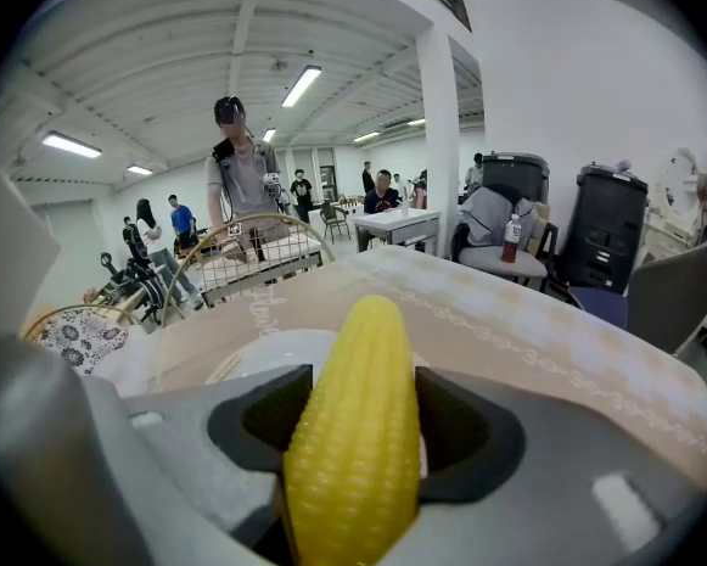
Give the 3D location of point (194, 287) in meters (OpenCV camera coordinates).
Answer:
(-2.495, 0.098, 2.356)

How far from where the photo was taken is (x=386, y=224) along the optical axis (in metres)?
1.242

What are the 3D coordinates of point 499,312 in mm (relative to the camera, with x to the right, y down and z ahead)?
(173, 37, 179)

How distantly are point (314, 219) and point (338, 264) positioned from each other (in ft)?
12.431

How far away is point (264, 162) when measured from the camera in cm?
101.5

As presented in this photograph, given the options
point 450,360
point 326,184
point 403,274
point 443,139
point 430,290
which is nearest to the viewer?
point 450,360

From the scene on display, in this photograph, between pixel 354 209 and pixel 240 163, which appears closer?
pixel 240 163

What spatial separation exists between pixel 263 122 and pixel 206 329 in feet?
15.178

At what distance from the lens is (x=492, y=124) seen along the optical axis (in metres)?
1.287

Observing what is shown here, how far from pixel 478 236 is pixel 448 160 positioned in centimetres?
88.6

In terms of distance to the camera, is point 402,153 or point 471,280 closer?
point 471,280

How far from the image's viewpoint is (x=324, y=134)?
13.460 ft

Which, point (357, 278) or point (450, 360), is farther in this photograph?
point (357, 278)

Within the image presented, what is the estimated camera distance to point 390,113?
10.660ft

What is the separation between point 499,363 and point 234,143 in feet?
4.721

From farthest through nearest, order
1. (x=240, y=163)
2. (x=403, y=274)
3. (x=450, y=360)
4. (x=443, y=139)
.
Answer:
(x=443, y=139), (x=240, y=163), (x=403, y=274), (x=450, y=360)

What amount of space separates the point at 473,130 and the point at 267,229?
500.7 cm

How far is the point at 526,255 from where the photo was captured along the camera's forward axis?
0.702m

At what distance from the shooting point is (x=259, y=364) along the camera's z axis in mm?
156

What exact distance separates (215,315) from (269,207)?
1.168m

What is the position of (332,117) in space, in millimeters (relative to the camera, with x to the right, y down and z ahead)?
(-515, -3753, 3243)

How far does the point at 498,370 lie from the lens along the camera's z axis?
0.405 feet

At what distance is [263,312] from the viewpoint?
0.235m
